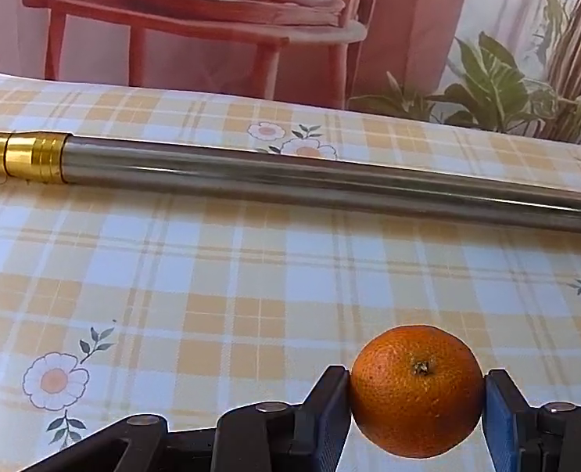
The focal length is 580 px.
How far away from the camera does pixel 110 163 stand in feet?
1.108

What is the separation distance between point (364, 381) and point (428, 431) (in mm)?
19

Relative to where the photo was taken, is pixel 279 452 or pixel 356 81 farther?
pixel 356 81

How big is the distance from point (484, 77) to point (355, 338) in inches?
22.32

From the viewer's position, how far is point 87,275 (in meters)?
0.293

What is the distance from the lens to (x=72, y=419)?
0.230m

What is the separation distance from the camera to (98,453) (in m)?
0.090

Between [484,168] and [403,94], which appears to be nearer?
[484,168]

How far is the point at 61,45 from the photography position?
0.747 meters

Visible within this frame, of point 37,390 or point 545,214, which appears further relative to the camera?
point 545,214

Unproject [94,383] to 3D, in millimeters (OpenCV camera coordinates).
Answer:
(-89, 64, 245)

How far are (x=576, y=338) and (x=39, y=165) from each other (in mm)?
329

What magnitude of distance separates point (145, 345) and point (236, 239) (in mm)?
87

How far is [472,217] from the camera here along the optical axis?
1.144 feet

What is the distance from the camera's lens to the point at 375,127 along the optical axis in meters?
0.446

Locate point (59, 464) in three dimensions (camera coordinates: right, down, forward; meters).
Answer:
(-0.039, 0.036, 0.084)

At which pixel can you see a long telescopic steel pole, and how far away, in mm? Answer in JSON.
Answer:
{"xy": [346, 183], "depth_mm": 342}

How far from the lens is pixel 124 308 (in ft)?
0.919

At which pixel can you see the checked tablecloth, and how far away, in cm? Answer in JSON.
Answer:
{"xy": [190, 300], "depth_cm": 28.8}
